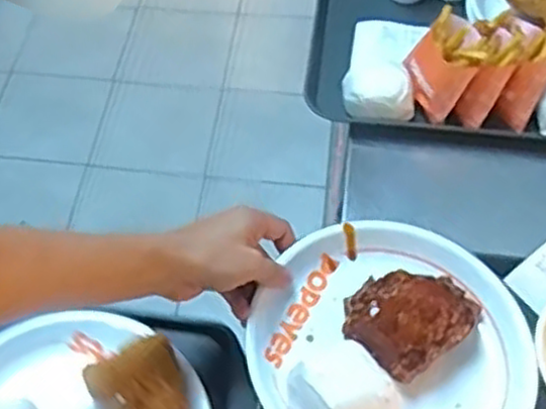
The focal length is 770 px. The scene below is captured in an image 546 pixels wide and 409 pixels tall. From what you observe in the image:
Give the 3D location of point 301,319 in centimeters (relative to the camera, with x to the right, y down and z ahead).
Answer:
(2.2, 9.5, 63.9)

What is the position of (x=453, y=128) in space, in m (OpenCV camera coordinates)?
(0.194, -0.083, 0.854)

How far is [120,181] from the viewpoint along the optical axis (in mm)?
1809

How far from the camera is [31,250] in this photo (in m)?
0.443

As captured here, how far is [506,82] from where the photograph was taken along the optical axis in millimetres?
827

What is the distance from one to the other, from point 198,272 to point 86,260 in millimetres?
105

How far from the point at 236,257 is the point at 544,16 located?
512 mm

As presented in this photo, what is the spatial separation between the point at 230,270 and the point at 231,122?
4.423 feet

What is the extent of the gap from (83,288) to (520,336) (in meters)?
0.346

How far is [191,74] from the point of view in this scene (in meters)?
1.995

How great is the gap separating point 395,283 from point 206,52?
5.020ft

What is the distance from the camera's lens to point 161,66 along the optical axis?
79.29 inches

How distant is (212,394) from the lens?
25.57 inches

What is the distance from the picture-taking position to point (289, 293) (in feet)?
2.097

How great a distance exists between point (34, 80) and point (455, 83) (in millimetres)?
1397

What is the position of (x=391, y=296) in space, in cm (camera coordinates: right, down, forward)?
(8.9, 7.1, 59.8)

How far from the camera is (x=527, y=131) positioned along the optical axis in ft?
2.797

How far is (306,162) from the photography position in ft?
5.981
